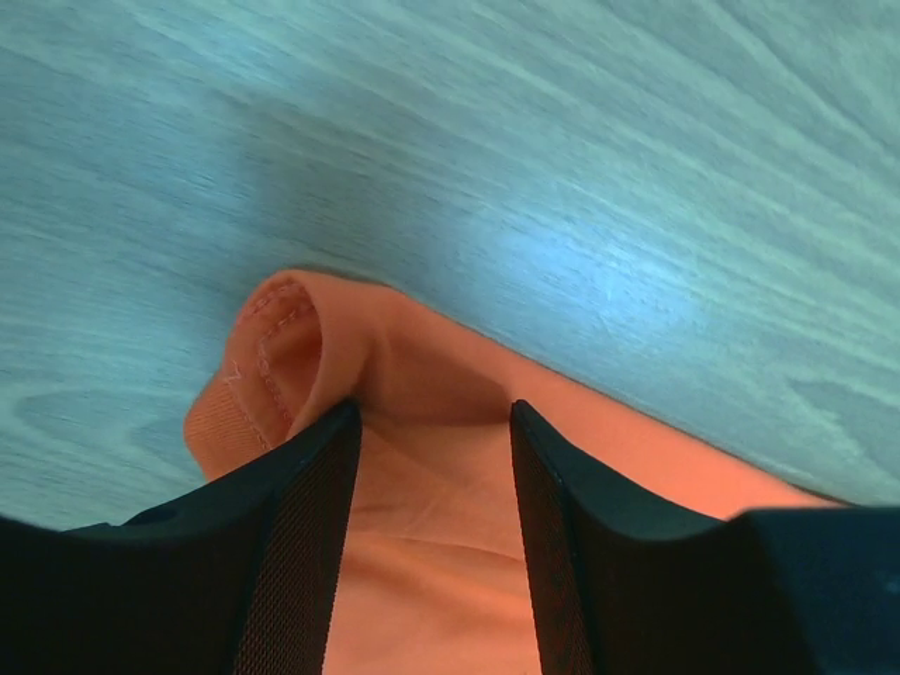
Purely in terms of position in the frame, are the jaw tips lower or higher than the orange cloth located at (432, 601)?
higher
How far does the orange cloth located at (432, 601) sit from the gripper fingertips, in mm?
74mm
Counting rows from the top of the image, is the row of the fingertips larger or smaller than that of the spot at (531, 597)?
smaller
